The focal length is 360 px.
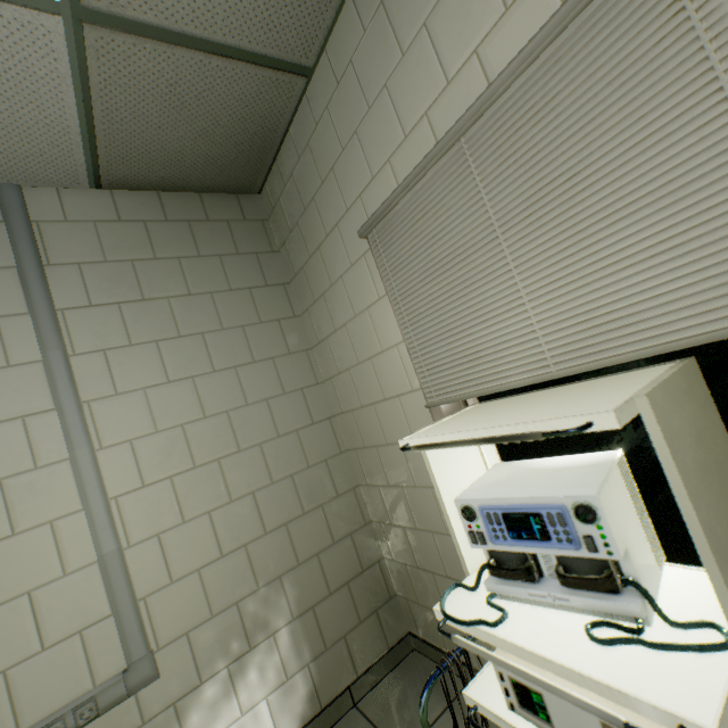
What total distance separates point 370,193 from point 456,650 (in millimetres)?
1774

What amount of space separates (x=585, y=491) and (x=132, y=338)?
7.17ft

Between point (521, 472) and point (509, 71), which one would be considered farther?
point (509, 71)

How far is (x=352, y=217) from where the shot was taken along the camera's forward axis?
1895mm

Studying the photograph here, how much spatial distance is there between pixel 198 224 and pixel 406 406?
1.79 metres

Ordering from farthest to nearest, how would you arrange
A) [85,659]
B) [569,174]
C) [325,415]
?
1. [325,415]
2. [85,659]
3. [569,174]

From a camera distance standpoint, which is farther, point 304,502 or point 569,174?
point 304,502

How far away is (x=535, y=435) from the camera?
0.62 meters

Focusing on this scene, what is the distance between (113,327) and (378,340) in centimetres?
144

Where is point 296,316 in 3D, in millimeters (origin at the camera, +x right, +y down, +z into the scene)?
(-479, -334, 2574)

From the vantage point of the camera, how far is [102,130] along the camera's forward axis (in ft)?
5.78

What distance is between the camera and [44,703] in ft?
4.95

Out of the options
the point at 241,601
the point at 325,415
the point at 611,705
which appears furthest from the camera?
the point at 325,415

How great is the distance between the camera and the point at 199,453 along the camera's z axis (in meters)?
2.04

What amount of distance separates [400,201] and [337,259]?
631 mm

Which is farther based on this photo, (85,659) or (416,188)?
(85,659)

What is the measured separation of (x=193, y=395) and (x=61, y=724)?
145 cm

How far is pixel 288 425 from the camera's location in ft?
7.68

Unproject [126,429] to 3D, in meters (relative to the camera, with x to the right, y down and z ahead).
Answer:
(-1.23, 0.34, 1.89)

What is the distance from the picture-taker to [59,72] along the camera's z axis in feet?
4.80

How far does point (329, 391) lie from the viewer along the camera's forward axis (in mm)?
2529

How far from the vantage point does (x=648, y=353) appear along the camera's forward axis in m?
0.96

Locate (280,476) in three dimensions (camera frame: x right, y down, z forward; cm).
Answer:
(-51, 69, 224)
